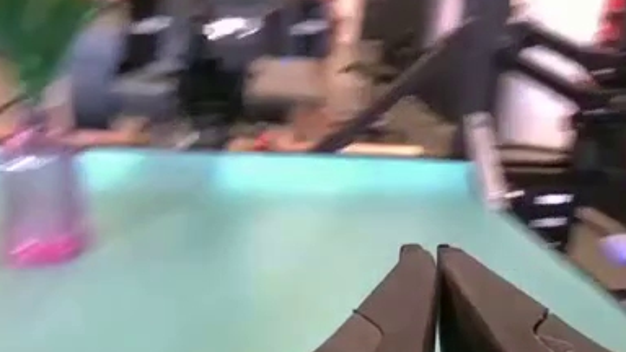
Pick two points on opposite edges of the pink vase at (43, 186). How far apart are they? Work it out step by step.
Actual size ≈ 12.6 cm
Edges: (43, 111), (43, 264)
Size in the image = 264 − 111 = 153 px
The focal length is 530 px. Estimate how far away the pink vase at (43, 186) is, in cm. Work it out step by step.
Distance = focal length × actual size ÷ size in the image = 530 × 12.6 ÷ 153 = 43.6 cm
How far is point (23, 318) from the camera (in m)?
0.37
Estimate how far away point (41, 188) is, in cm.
40.9
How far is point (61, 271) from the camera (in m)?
0.43
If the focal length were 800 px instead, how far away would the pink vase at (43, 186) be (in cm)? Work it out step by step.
Distance = focal length × actual size ÷ size in the image = 800 × 12.6 ÷ 153 = 65.9 cm
